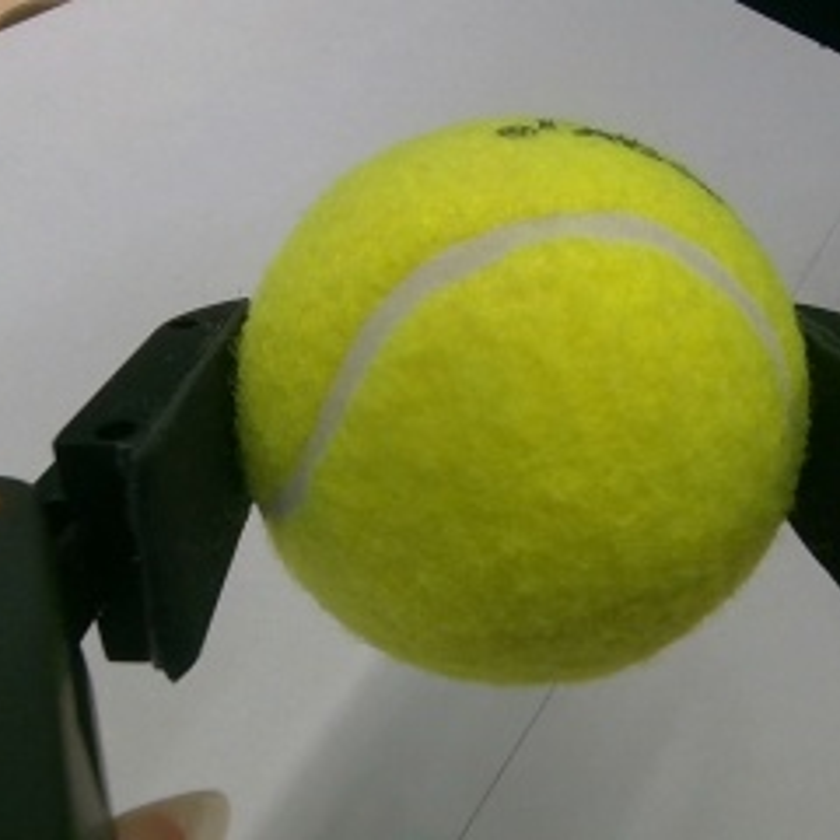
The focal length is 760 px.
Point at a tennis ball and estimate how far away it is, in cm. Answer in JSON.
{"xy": [519, 404], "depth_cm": 6.0}
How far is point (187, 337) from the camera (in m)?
0.093
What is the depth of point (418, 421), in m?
0.061
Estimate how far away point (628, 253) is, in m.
0.061
